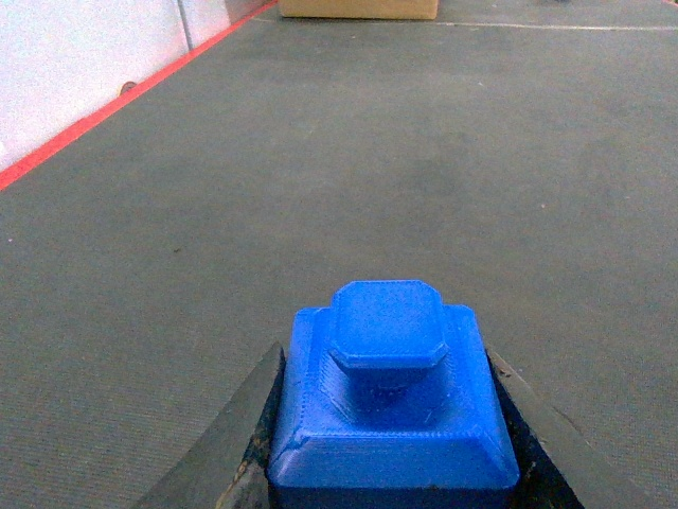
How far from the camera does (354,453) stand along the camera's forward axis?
6.9 cm

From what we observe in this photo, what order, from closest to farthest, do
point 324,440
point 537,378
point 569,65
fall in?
1. point 324,440
2. point 537,378
3. point 569,65

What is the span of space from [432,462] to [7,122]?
0.740 m

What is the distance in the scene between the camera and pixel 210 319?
0.350 m

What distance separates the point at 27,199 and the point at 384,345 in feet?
1.935

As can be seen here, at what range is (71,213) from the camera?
0.476 m

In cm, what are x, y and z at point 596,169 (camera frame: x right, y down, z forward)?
(30.7, -11.9, 53.2)

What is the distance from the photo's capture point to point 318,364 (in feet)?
0.272

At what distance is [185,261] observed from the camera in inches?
16.05

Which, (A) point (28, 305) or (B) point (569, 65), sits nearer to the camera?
(A) point (28, 305)

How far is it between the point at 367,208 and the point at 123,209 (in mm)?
277

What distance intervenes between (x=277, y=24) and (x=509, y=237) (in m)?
1.079

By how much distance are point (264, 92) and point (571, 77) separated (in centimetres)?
57.9

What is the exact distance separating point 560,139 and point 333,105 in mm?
357

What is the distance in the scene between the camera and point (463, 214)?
1.505ft

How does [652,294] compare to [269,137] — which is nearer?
[652,294]

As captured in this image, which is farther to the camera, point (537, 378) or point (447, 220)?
point (447, 220)

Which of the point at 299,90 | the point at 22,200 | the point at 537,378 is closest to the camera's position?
the point at 537,378

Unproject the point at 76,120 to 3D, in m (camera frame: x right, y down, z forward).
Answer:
(-0.452, -0.237, 0.695)

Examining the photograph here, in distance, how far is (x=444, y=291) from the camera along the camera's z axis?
37.0 centimetres

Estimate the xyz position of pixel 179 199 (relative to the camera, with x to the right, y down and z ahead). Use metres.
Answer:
(-0.199, -0.075, 0.493)

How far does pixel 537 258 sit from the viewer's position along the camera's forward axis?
0.401 metres

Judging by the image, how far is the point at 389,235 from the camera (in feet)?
1.418
